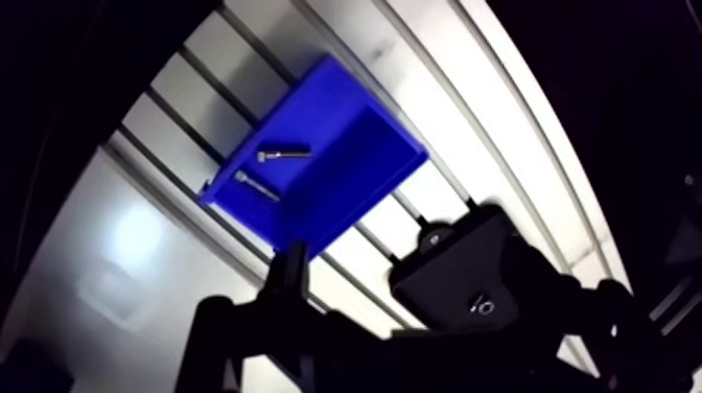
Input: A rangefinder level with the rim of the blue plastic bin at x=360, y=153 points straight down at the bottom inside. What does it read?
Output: 7.2 cm
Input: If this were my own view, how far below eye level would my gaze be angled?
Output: 63°
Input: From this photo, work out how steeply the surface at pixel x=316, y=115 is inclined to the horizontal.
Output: 3°
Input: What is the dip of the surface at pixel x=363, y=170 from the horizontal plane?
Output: 80°
